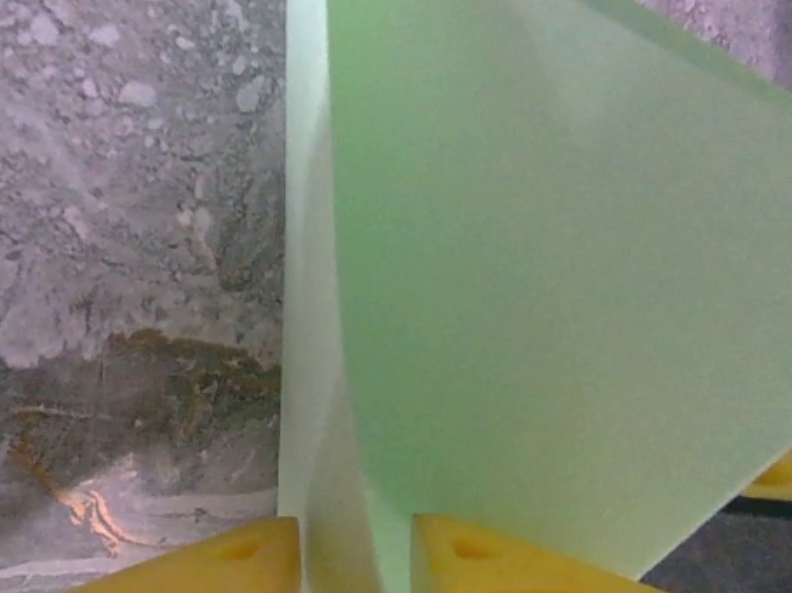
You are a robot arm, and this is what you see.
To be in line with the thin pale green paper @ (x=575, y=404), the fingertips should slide 2.9 cm to the right.
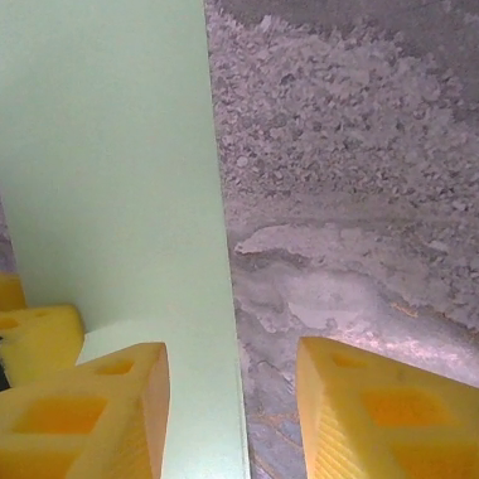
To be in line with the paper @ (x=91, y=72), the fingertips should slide 4.2 cm to the left.
